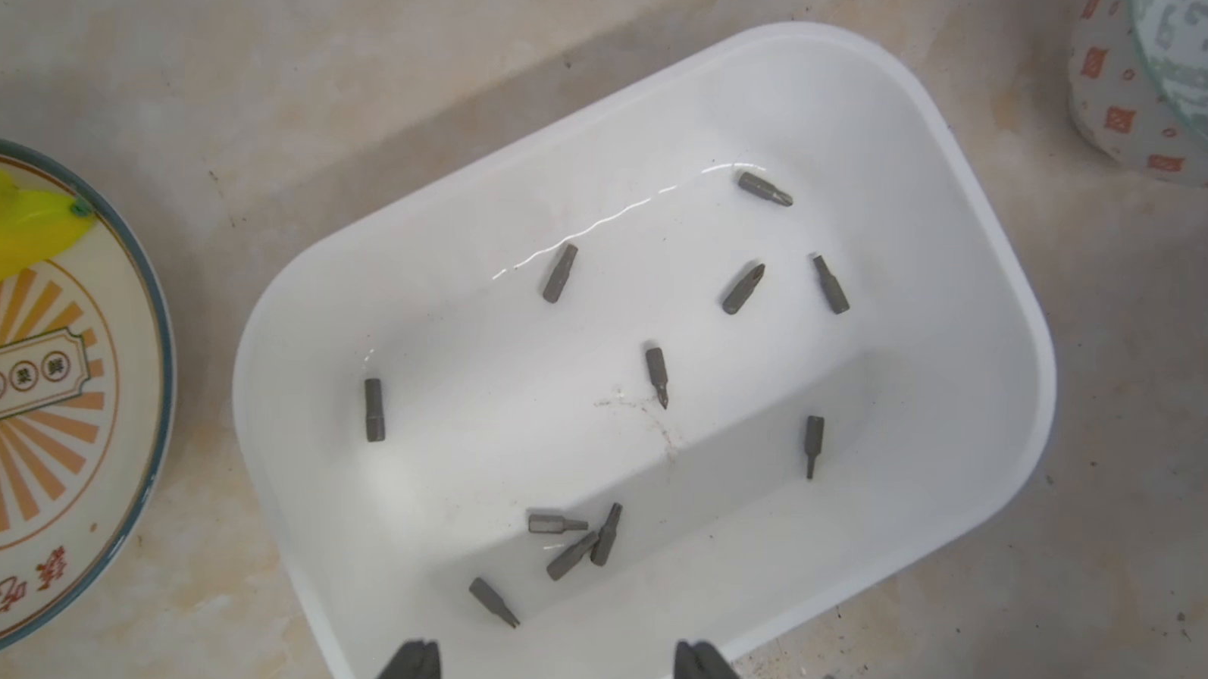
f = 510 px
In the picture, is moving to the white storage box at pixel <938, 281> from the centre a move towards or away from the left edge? away from
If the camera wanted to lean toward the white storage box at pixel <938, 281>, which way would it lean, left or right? right
